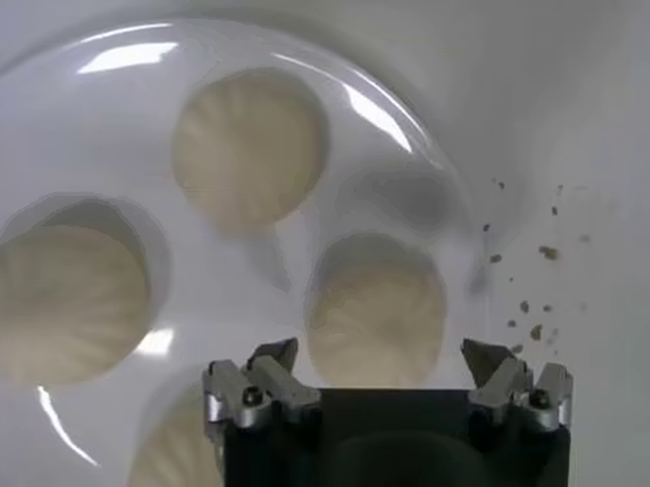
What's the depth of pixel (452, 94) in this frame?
It's about 28.6 centimetres away.
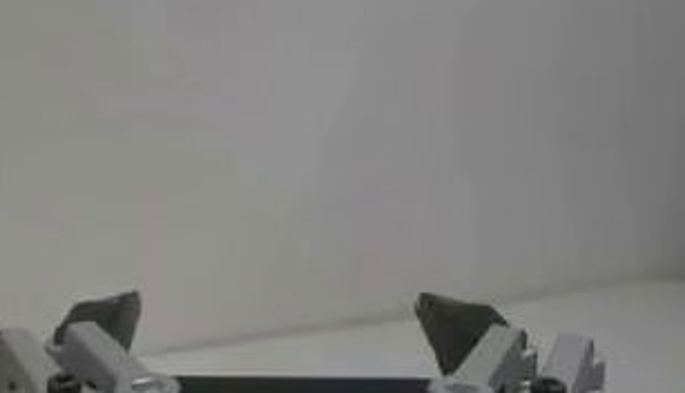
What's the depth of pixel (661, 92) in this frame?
It's about 61.9 centimetres away.
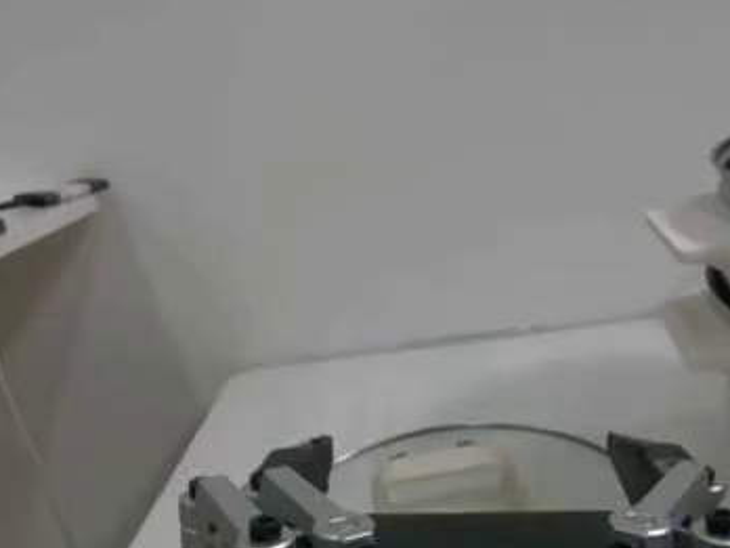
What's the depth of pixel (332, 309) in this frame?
It's about 74.5 centimetres away.
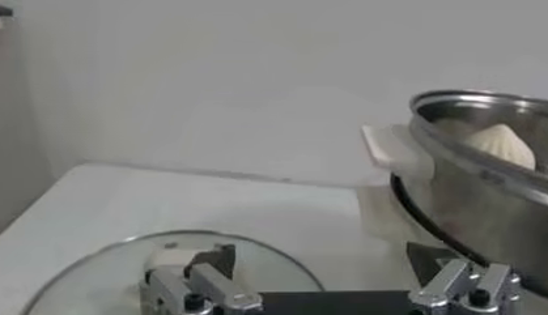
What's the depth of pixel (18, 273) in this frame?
It's about 44.6 centimetres away.
